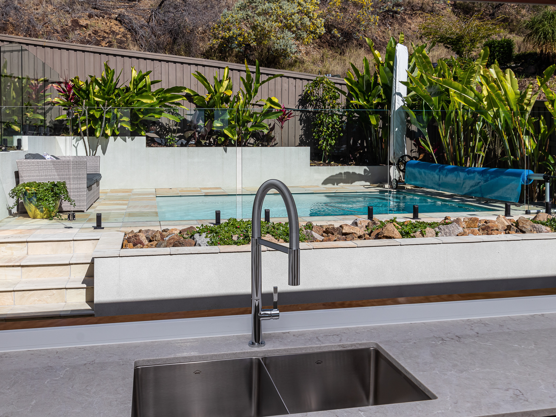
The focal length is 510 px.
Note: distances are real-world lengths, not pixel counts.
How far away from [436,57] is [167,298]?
492 inches

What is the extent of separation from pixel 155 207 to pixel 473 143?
11.4 ft

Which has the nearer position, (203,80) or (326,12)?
(203,80)

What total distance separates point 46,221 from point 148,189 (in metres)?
0.86

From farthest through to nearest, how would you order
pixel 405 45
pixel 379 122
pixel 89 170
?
1. pixel 405 45
2. pixel 379 122
3. pixel 89 170

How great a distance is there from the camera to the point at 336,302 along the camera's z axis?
5.39 feet

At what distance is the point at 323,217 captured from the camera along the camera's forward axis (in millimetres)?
4725

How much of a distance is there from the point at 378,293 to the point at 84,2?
486 inches

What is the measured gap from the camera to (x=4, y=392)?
1008 millimetres

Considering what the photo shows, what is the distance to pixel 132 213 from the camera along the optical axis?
4.15 metres

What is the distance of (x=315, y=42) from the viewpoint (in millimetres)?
13841

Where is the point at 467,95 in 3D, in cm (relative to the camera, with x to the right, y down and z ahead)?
(216, -128, 582)

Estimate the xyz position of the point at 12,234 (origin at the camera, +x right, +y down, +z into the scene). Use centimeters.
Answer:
(-204, 20, 392)

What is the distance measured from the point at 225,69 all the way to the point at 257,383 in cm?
745

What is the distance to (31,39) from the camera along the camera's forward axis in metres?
9.91

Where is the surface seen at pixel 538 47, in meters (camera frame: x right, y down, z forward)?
(6.55, -4.03, 12.85)

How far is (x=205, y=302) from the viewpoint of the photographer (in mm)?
3226

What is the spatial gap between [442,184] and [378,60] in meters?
3.49

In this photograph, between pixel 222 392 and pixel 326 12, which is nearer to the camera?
pixel 222 392

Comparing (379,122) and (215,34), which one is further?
(215,34)

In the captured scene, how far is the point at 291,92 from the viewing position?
10001 mm

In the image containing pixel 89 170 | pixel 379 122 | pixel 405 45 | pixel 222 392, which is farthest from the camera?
pixel 405 45

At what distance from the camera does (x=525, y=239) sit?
362 cm
